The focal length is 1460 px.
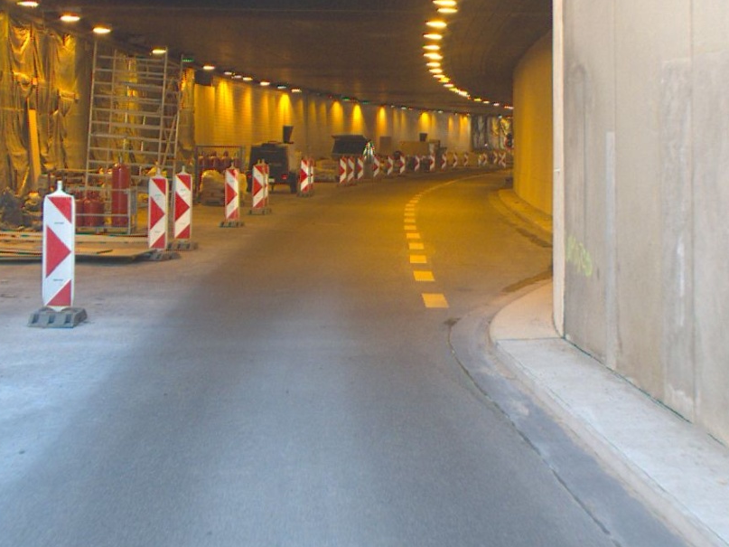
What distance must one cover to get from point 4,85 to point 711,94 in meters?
23.5

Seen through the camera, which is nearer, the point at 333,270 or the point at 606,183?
the point at 606,183

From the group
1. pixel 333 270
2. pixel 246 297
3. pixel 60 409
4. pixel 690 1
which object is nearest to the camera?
pixel 690 1

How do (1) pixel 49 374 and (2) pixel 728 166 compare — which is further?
(1) pixel 49 374

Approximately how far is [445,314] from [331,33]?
2334cm

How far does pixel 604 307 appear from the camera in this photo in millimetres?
11017

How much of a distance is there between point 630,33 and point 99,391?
4.32m

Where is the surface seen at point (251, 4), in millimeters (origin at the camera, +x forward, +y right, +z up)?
(30277, -2365, 5371)

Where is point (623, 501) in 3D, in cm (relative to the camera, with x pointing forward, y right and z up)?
(712, 124, -103)

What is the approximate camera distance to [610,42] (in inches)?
419

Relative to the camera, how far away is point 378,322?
14.5 meters

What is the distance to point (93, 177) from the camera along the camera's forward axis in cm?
3305

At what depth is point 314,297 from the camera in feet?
53.9

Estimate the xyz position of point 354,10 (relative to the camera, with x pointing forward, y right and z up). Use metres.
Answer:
(31.30, -0.21, 5.41)

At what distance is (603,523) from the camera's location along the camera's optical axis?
671 centimetres

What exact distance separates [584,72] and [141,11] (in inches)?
856

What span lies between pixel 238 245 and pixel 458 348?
12.8 m

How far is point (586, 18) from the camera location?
452 inches

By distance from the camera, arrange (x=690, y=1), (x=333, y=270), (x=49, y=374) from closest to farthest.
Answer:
1. (x=690, y=1)
2. (x=49, y=374)
3. (x=333, y=270)

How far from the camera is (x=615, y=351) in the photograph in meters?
10.7

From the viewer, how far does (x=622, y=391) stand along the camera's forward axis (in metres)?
9.73

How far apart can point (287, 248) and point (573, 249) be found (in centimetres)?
1240

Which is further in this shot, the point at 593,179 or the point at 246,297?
the point at 246,297
